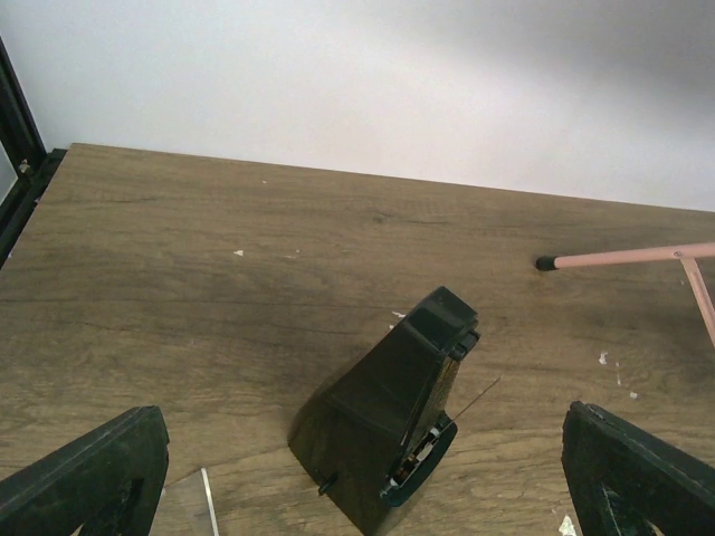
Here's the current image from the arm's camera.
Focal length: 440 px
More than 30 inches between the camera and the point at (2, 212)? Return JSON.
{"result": false}

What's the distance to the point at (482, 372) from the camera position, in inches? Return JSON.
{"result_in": 17.3}

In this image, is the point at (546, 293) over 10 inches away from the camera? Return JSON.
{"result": true}

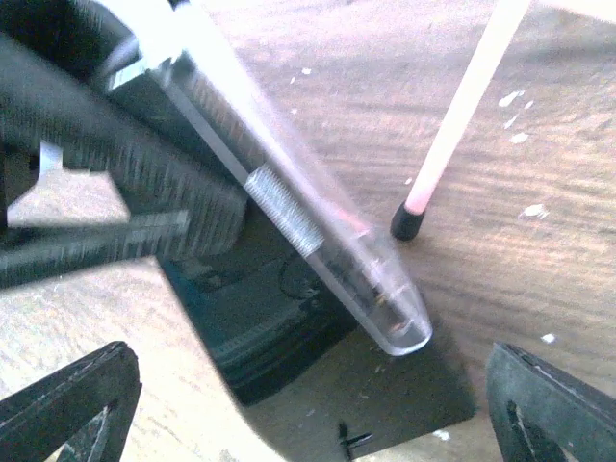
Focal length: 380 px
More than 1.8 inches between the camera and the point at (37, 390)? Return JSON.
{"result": true}

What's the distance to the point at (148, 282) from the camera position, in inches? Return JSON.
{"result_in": 13.7}

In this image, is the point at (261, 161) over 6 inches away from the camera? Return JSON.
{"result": false}

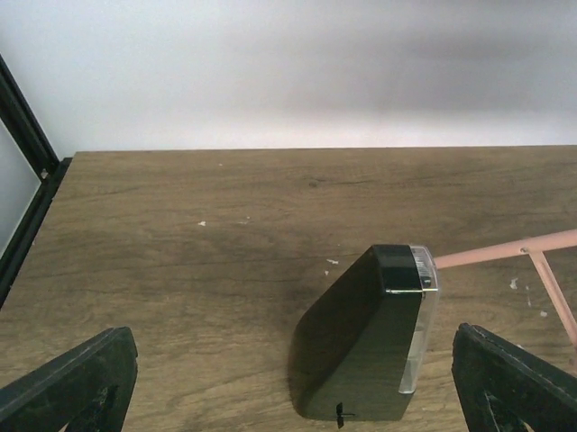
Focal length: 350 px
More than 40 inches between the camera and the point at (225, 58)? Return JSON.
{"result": false}

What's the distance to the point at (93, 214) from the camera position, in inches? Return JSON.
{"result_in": 19.1}

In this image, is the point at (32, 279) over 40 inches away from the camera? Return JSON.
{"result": false}

